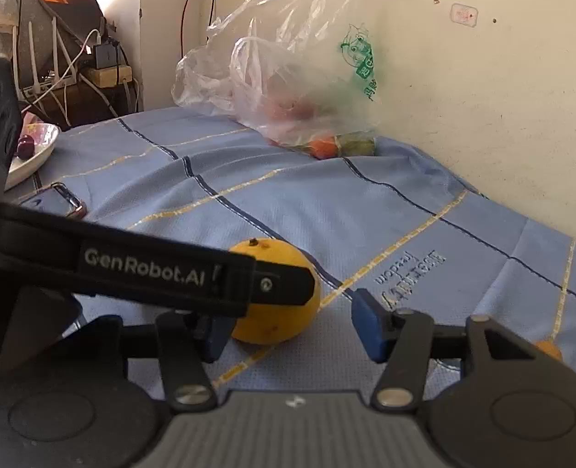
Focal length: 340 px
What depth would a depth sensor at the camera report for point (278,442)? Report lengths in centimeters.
4.7
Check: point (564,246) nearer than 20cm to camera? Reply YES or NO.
NO.
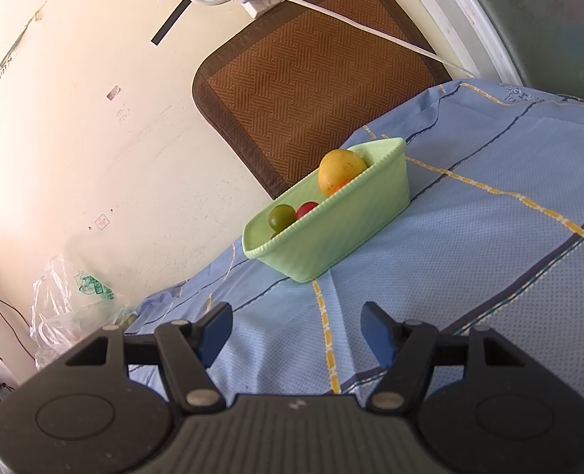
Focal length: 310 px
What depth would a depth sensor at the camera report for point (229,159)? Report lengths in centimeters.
51.8
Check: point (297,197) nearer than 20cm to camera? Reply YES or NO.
NO.
